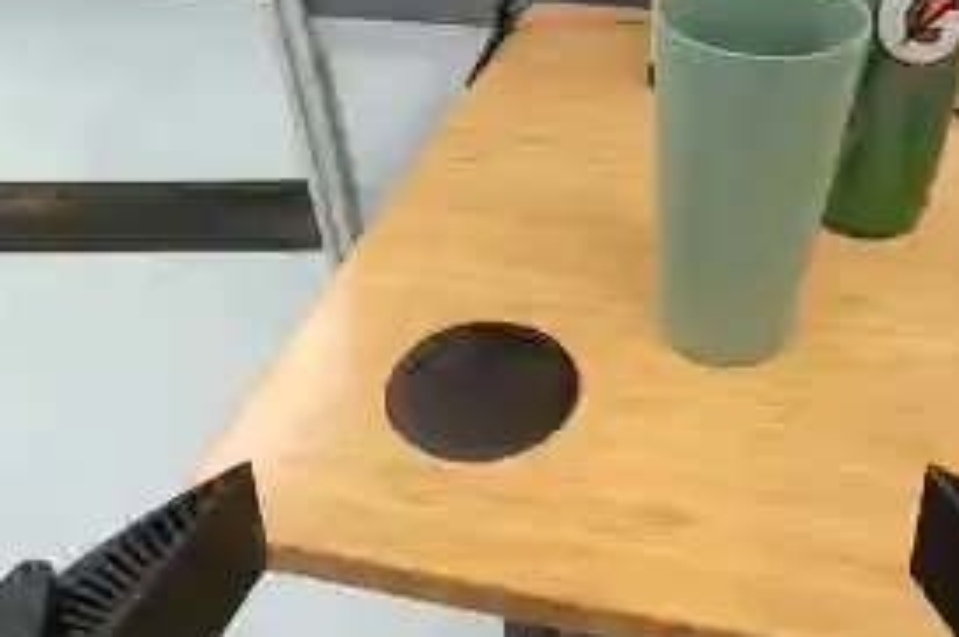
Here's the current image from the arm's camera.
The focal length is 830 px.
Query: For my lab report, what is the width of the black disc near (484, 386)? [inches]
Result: ~3.7 in
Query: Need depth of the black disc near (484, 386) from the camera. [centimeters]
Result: ~40.5 cm
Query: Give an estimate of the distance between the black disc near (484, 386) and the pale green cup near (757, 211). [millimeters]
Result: ~155 mm
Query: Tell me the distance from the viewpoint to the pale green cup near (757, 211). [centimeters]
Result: ~35.0 cm
